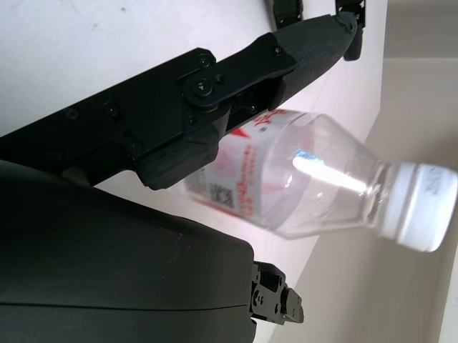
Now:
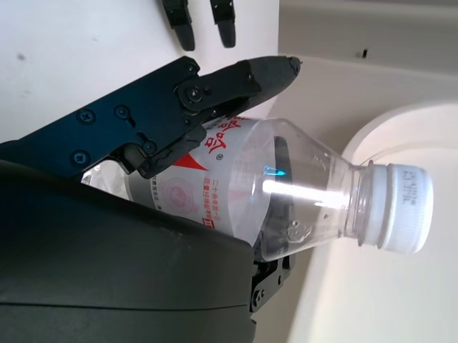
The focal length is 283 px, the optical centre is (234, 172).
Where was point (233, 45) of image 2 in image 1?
[357, 57]
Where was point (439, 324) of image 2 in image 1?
out of view
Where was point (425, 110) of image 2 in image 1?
out of view
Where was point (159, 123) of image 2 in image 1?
moved
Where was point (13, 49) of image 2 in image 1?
hidden
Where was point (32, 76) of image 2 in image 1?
hidden
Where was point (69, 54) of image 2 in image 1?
hidden
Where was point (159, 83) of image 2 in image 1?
on the gripper
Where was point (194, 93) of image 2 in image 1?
moved
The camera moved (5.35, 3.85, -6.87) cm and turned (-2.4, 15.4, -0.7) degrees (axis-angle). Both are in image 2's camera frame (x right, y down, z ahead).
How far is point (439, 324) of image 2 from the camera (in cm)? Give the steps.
Same point in image 1: out of view, so can't triangulate
Estimated depth ≈ 68.5 cm
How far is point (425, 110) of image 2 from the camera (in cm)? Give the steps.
Same point in image 1: out of view, so can't triangulate
Estimated depth ≈ 91.5 cm
